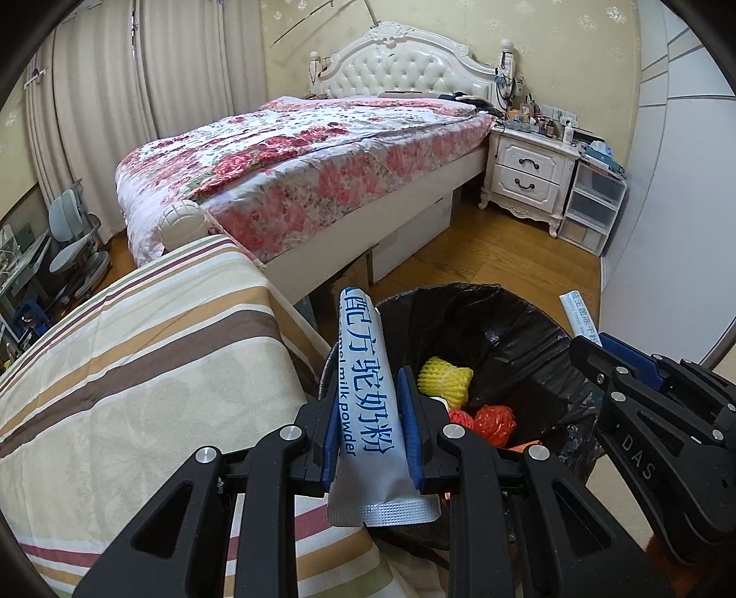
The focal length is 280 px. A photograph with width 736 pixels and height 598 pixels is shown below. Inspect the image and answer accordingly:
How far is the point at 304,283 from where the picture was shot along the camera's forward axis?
756mm

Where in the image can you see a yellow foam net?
(445, 379)

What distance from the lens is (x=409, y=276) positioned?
1.185 m

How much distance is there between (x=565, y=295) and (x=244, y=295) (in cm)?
23.7

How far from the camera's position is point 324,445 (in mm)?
73

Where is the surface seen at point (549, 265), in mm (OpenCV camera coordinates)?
(902, -224, 1220)

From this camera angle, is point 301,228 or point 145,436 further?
point 301,228

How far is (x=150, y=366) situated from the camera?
0.163 meters

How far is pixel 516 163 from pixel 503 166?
3.25 inches

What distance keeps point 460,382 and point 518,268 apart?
111.4cm

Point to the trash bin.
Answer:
(529,322)

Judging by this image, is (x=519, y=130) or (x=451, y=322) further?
(x=519, y=130)

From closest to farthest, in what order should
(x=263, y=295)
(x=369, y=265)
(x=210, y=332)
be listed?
(x=210, y=332) < (x=263, y=295) < (x=369, y=265)

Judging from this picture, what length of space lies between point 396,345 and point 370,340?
216 mm

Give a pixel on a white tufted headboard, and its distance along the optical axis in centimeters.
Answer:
(405, 69), 153.1 centimeters

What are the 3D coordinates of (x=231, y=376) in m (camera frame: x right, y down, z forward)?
(-0.090, 0.043, 0.161)

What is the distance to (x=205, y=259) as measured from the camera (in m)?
0.262

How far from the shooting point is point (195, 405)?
0.144 m

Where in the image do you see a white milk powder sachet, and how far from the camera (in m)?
[365, 392], 0.092 m

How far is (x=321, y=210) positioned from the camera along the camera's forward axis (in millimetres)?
668

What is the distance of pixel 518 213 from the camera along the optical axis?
1467 millimetres

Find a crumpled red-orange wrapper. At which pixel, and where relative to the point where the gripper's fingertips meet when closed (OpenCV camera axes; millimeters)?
[494,423], offset (129, 85, 127)

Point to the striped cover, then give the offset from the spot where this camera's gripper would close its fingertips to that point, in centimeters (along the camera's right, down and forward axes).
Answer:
[138,345], offset (-19.8, -0.4, 4.7)
